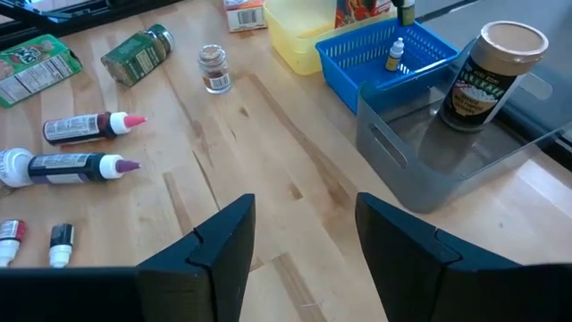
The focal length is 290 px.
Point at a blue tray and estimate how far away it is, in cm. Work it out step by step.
Pixel: (354, 53)
Edge pixels: (327, 83), (428, 29)
Size in pixels = √((428 − 327)² + (83 − 29)²) = 115 px
Physical size ≈ 15.3 cm
Depth = focal length × physical size ÷ size in pixels = 290 × 15.3 ÷ 115 = 38.6 cm
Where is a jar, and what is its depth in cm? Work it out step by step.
Pixel: (213, 63)
Edge pixels: (209, 45), (219, 93)
Size in pixels = √((219 − 209)² + (93 − 45)²) = 49 px
Physical size ≈ 6.6 cm
Depth = focal length × physical size ÷ size in pixels = 290 × 6.6 ÷ 49 = 39.1 cm
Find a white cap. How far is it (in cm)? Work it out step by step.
Pixel: (16, 156)
Edge pixels: (16, 148), (16, 187)
Size in pixels = 187 − 148 = 39 px
Physical size ≈ 4.4 cm
Depth = focal length × physical size ÷ size in pixels = 290 × 4.4 ÷ 39 = 32.7 cm
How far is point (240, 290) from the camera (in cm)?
8.5
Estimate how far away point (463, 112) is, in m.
0.333
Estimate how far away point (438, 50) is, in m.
0.382
